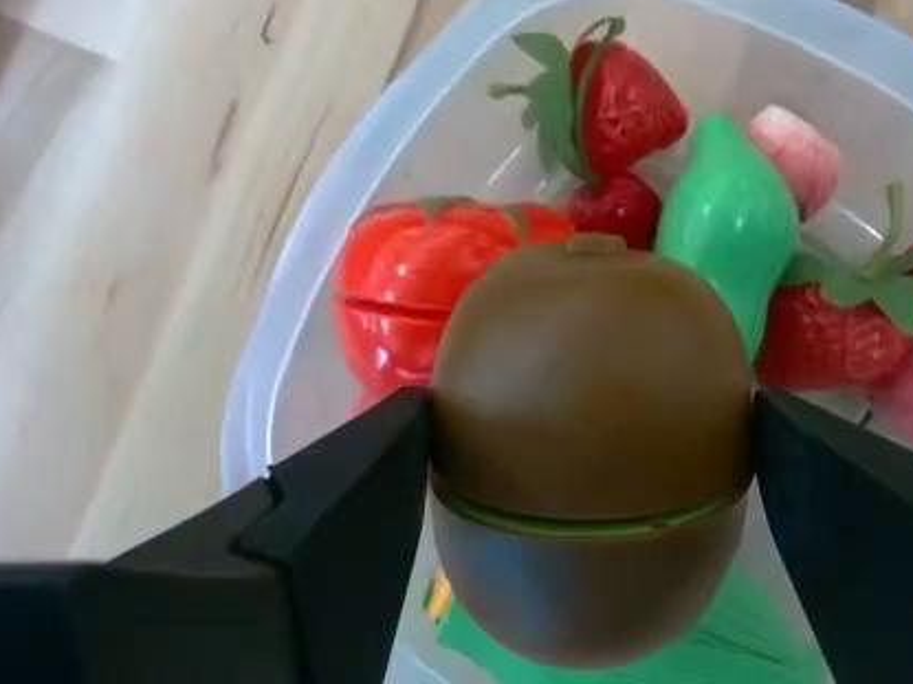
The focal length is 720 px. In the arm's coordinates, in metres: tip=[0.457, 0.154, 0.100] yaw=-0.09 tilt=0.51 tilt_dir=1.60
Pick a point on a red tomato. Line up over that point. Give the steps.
Red tomato: pixel (401, 278)
Spot straight below the gripper: (593, 419)
Error right in the image ≈ -0.038 m
Error up in the image ≈ 0.029 m
Image right, in the arm's axes = (cos(yaw), sin(yaw)) = (cos(-0.09), sin(-0.09)) = (0.996, -0.090)
Image up, in the arm's axes = (-sin(yaw), cos(yaw)) = (0.090, 0.996)
Move = error right × image right + error up × image up = -0.038 × (0.996, -0.090) + 0.029 × (0.090, 0.996) = (-0.035, 0.032) m
New position = tip + move = (0.457, 0.154) + (-0.035, 0.032) = (0.422, 0.186) m
Length of the move = √((-0.035)² + 0.032²) = 0.047 m
Lined up already (within 0.02 m)? 0.047 ≥ 0.02, so no
